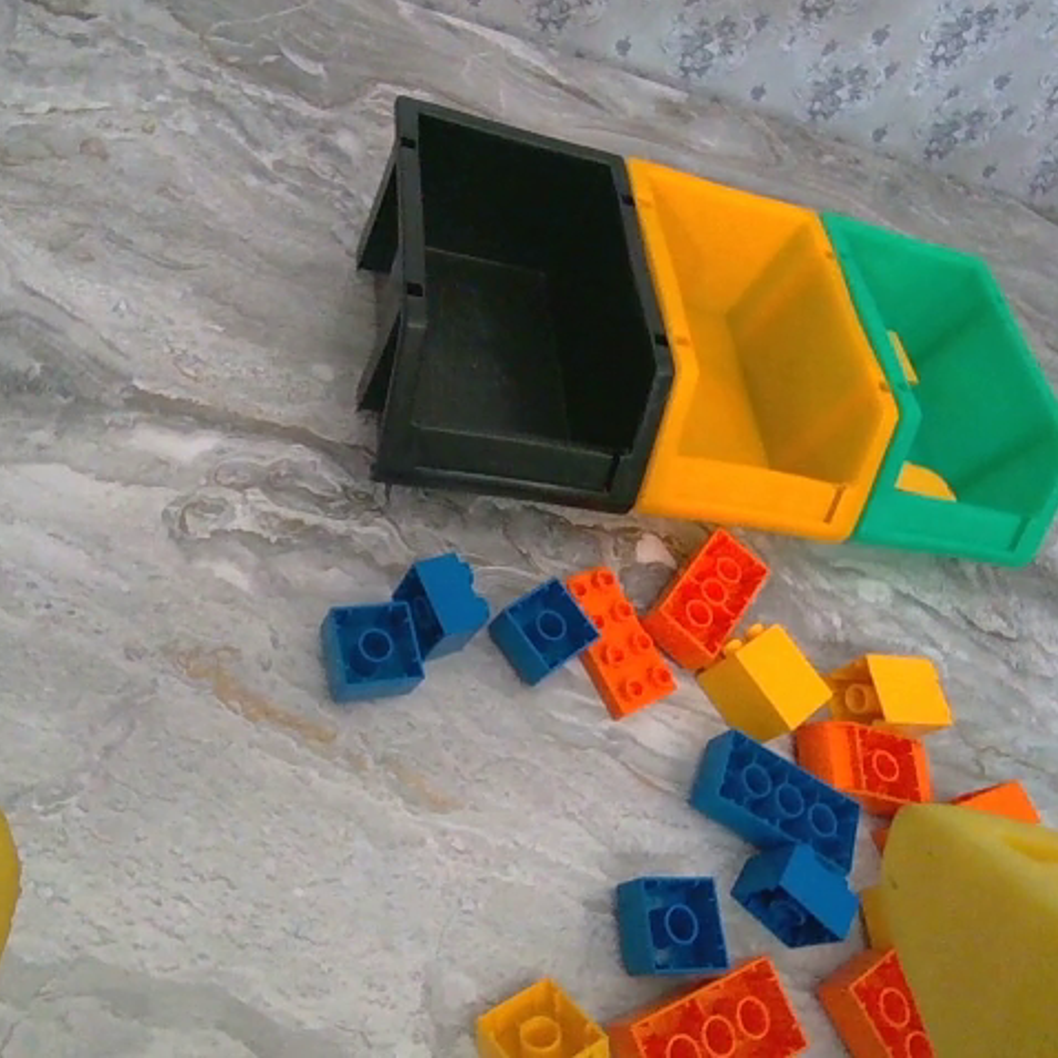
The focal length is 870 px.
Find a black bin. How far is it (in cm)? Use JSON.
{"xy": [516, 381], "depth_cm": 44.3}
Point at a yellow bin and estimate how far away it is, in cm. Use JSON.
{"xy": [782, 410], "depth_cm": 46.7}
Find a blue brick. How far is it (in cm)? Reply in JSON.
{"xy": [751, 791], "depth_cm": 35.5}
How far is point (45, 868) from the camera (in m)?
0.274
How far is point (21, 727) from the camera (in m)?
0.292
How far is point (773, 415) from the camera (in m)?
0.474
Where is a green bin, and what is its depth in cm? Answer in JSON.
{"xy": [983, 454], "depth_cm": 48.3}
